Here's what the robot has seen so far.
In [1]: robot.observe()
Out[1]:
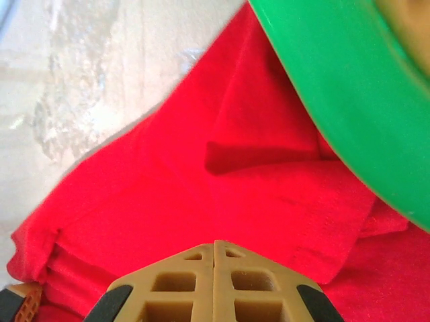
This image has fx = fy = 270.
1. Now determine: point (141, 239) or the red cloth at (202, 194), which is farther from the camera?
Point (141, 239)
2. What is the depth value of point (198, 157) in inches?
Approx. 7.0 inches
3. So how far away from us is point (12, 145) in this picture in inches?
Approx. 16.1 inches
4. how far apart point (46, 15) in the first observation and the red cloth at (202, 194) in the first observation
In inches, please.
Approx. 10.8 inches
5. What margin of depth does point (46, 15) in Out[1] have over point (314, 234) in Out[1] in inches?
Approx. 6.5 inches
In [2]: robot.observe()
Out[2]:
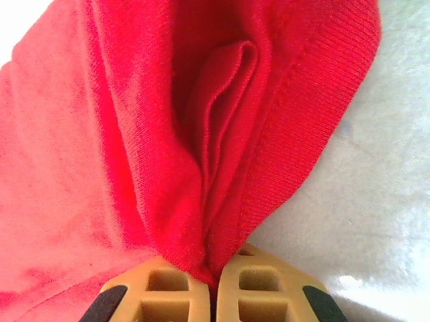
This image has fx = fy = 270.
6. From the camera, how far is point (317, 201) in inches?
Approx. 3.2 inches
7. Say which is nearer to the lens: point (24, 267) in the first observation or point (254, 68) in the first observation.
Point (254, 68) in the first observation
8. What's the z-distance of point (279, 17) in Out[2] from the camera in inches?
Approx. 2.5 inches
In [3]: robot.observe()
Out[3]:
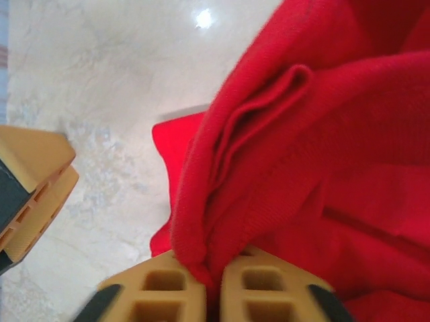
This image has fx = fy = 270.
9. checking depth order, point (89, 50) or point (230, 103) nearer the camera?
Point (230, 103)
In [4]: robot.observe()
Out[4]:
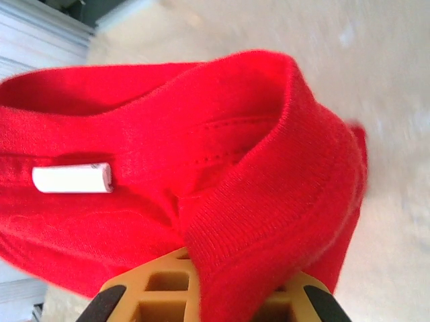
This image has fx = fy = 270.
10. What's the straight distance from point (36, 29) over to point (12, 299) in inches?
Approx. 26.0 inches
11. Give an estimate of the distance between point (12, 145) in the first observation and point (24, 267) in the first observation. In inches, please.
Approx. 7.4 inches
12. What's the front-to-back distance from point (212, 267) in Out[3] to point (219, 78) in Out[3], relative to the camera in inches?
Approx. 6.3 inches
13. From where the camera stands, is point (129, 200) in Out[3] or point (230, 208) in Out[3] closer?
Point (230, 208) in Out[3]
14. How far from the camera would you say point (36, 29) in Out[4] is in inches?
Approx. 24.8 inches
